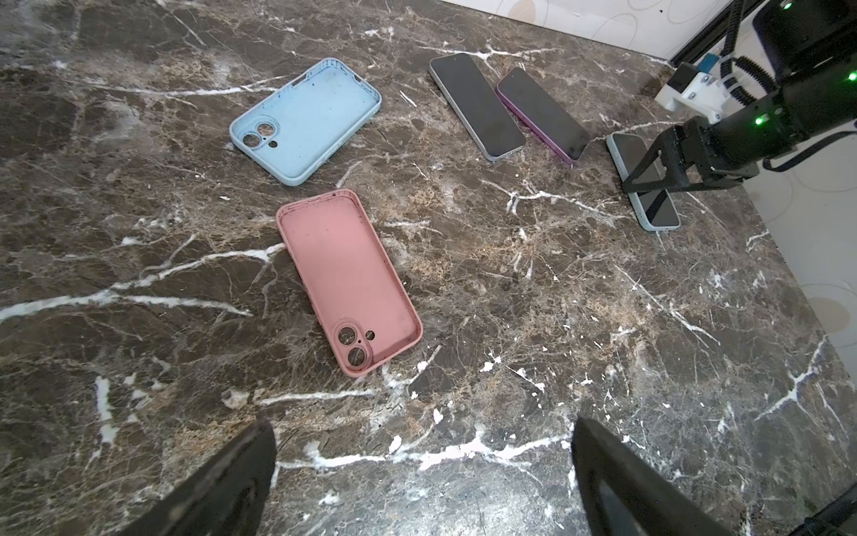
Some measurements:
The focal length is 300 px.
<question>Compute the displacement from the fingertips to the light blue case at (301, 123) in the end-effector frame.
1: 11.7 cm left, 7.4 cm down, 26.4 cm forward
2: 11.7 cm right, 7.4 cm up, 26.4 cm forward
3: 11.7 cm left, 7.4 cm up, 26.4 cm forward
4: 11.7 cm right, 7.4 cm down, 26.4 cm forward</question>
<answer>3</answer>
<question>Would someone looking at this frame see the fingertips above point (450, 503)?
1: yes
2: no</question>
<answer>1</answer>
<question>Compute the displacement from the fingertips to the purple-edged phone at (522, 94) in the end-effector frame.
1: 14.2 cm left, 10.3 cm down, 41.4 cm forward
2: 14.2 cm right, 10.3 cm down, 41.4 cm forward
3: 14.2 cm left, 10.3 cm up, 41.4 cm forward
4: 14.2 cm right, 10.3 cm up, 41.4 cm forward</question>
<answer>4</answer>
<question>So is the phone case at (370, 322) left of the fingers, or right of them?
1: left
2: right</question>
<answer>1</answer>
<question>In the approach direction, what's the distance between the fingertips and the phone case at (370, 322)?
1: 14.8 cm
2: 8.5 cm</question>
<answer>1</answer>
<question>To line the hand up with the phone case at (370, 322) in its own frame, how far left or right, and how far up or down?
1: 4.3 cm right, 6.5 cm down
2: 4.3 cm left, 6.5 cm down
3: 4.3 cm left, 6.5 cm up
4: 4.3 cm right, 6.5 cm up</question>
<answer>2</answer>
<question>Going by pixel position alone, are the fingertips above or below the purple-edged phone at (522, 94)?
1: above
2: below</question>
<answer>2</answer>
